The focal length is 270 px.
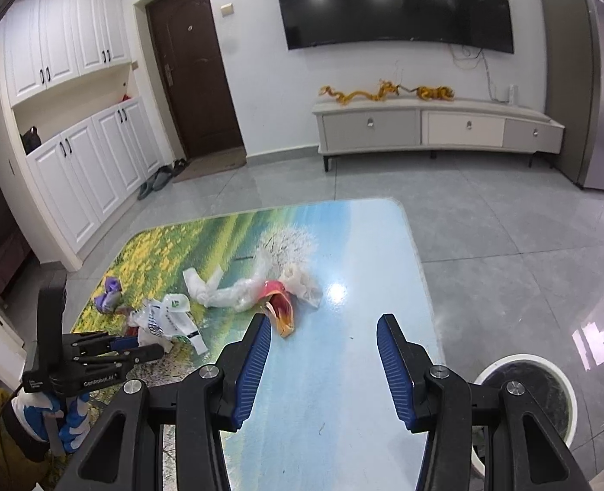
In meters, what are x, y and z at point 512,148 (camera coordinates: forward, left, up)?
(1.295, -1.402, 0.674)

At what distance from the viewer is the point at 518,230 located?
0.914 m

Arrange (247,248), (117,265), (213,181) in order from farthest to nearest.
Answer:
(213,181) → (117,265) → (247,248)

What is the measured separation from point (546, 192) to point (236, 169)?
2.240m

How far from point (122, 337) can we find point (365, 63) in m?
1.835

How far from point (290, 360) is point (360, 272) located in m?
0.137

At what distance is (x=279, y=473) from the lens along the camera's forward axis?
0.525ft

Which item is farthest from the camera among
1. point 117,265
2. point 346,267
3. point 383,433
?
point 117,265

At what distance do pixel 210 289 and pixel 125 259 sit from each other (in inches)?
12.32

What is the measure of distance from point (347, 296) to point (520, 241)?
106.0 centimetres

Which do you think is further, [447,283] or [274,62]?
[274,62]

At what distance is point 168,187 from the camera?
2.181m

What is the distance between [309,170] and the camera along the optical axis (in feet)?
5.677

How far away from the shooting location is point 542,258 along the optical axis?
0.764 meters

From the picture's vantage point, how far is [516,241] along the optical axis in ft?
2.858

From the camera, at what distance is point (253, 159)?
199.4 cm

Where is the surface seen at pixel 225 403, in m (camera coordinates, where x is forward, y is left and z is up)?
(0.064, 0.023, -0.044)

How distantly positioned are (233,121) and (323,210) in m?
2.372

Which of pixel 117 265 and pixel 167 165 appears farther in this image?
pixel 167 165

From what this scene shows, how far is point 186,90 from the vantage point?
2.206 m

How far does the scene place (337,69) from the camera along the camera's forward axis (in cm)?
146.6

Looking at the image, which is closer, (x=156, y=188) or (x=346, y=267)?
(x=346, y=267)

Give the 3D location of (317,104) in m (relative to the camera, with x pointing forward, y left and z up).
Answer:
(1.544, -0.087, 0.904)
